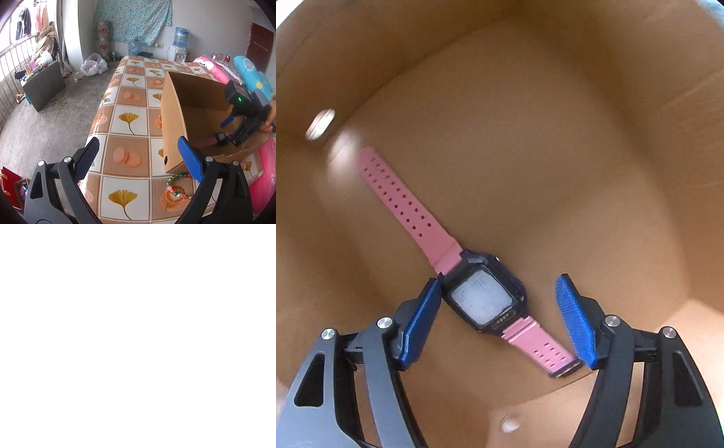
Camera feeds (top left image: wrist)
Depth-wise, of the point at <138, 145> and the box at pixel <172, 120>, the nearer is the box at pixel <172, 120>.
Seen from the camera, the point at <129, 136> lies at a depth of 0.244 meters.
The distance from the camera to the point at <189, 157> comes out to 0.079 meters.
